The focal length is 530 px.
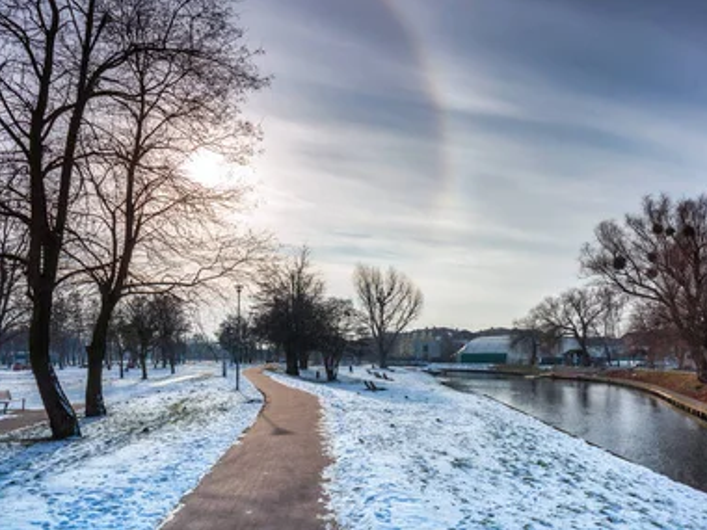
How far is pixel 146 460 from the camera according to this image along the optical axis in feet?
32.9

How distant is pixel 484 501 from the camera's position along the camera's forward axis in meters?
7.92

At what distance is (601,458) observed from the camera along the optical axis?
1358 cm

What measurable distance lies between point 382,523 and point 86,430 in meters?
10.3

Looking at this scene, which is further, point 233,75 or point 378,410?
point 378,410

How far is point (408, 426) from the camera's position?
15.4 m

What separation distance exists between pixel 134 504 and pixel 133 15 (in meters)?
9.96

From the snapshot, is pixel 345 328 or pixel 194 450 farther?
pixel 345 328

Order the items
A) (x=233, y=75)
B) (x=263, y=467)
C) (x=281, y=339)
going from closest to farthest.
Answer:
(x=263, y=467), (x=233, y=75), (x=281, y=339)

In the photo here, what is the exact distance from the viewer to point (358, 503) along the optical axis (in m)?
7.41

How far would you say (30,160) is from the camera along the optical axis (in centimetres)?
1167

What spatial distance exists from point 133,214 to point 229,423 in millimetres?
6655

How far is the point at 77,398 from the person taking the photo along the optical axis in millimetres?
27174

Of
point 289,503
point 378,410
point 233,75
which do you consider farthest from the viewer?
point 378,410

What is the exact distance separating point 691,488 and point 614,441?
7.96 meters

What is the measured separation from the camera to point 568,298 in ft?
239

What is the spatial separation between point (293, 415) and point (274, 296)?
26907mm

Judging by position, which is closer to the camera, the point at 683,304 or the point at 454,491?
the point at 454,491

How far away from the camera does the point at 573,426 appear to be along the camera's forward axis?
2312 cm

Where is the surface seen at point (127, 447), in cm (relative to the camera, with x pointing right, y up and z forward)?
(-456, -374, 1125)

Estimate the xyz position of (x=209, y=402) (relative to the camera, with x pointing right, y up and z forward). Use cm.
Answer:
(-551, -539, 2119)

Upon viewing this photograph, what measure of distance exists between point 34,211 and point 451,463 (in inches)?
396

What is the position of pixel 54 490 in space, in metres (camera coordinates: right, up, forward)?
(-4.19, -3.21, 7.88)
